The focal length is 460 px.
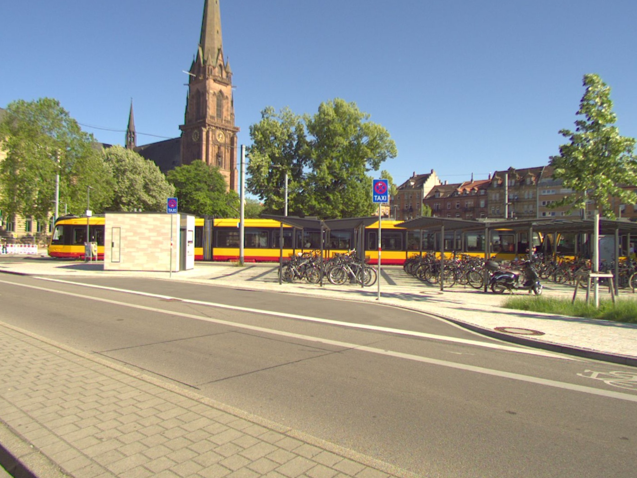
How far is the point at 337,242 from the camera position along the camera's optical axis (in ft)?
108

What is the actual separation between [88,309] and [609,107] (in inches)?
521

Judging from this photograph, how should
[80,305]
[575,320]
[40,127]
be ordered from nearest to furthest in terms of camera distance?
[575,320] → [80,305] → [40,127]

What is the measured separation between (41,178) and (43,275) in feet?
174

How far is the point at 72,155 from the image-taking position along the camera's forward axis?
194 feet

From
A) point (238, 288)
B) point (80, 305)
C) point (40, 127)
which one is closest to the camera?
point (80, 305)

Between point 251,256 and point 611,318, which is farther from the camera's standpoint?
point 251,256

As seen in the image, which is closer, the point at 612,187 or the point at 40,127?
the point at 612,187

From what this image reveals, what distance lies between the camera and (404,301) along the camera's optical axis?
12571mm

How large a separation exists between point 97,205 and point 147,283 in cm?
6664

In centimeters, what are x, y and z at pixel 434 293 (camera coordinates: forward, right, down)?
(1570, 390, 178)

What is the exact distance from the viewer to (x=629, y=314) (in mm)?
10457

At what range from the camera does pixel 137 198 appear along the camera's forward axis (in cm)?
6953

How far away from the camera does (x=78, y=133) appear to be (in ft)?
207

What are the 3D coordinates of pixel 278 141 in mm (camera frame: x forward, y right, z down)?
(63717, -5772, -13283)

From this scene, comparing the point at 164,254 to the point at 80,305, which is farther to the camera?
the point at 164,254

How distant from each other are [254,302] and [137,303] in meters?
2.96

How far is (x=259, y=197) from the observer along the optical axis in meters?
63.2

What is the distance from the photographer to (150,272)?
21.7 meters

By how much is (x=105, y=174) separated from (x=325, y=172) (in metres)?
32.5

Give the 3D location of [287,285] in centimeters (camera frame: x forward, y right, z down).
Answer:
(1689, -116, 169)

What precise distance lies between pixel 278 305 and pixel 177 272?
12043mm

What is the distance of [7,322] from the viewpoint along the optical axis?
306 inches
